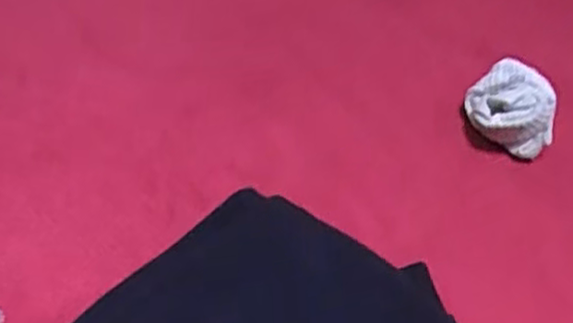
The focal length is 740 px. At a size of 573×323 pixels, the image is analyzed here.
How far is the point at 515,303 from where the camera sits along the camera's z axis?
1.552ft

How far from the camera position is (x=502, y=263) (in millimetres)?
489

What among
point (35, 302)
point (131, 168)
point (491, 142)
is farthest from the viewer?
point (491, 142)

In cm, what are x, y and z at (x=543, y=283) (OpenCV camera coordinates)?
(17.0, 8.1, 48.9)

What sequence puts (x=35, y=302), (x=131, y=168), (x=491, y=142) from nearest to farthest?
1. (x=35, y=302)
2. (x=131, y=168)
3. (x=491, y=142)

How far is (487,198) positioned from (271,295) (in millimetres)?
197

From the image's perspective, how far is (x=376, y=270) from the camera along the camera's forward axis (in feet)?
1.456

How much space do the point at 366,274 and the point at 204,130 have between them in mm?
181

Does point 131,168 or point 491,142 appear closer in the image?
point 131,168

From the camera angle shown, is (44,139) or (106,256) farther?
(44,139)

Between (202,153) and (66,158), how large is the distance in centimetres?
9.5

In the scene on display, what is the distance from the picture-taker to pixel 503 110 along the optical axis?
21.71 inches

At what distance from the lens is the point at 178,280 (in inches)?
16.65

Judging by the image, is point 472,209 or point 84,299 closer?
point 84,299

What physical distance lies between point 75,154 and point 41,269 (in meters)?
0.090

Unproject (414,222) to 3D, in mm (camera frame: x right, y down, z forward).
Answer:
(84, 40, 487)

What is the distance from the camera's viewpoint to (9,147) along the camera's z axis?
1.708 feet

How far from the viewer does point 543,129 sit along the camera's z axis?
553 millimetres

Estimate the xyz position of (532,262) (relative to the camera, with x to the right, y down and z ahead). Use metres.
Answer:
(0.165, 0.068, 0.498)

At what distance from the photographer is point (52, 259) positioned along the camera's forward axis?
1.535 feet

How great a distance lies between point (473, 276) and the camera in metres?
0.479

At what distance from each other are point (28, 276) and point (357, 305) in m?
0.208

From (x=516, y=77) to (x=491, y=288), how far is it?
17.2cm
